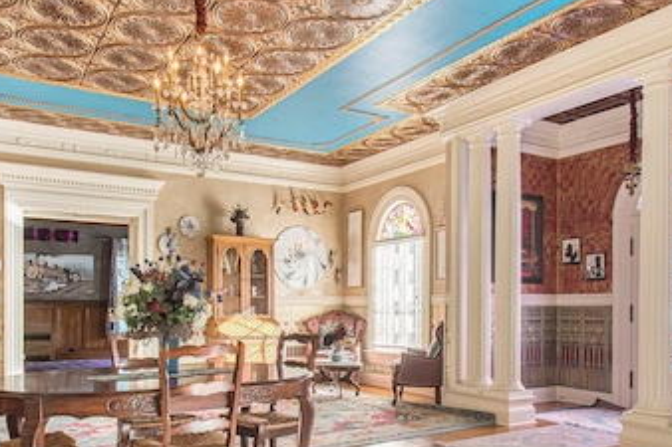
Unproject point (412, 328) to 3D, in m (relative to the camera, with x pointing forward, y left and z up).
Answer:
(9.02, -1.11, -1.56)

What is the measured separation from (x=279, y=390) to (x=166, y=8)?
10.1ft

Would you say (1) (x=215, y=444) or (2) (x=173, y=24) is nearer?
(1) (x=215, y=444)

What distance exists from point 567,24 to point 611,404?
4531 mm

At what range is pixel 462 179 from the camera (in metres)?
7.07

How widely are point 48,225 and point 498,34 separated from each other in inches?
380

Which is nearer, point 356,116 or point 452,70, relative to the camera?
point 452,70

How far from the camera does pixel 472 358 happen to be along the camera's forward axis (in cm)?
670

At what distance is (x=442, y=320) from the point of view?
7.84 metres

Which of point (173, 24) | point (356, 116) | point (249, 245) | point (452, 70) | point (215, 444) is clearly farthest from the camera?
point (249, 245)

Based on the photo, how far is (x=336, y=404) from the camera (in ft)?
23.6

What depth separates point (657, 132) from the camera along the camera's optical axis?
5138 mm

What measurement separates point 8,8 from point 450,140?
4542mm

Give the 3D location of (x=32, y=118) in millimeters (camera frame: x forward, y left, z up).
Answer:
(7509, 3663, 1249)

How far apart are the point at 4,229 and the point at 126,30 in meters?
3.59

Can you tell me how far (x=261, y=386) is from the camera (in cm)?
348

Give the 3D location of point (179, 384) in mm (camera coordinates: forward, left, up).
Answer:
(3351, 867, -896)

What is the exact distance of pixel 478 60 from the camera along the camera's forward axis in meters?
5.94

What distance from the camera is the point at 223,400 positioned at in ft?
10.6

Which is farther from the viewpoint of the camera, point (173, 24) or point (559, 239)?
point (559, 239)

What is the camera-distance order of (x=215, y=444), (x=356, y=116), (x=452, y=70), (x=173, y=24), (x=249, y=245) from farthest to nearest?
(x=249, y=245), (x=356, y=116), (x=452, y=70), (x=173, y=24), (x=215, y=444)

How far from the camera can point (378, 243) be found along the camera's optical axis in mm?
9530

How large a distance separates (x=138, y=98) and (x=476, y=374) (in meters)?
4.79
